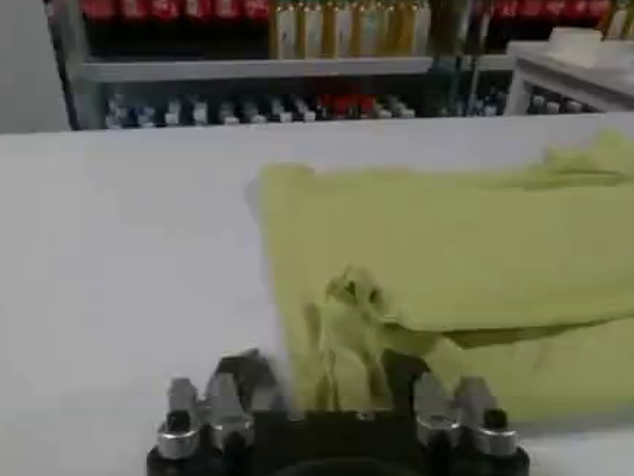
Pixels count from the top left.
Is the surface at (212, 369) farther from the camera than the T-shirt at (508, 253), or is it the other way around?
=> The T-shirt at (508, 253)
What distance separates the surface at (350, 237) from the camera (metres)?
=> Approx. 0.341 metres
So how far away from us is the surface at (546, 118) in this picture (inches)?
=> Approx. 24.9 inches
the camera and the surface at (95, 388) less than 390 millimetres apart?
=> Yes
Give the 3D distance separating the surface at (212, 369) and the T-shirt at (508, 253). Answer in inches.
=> Approx. 8.4 inches
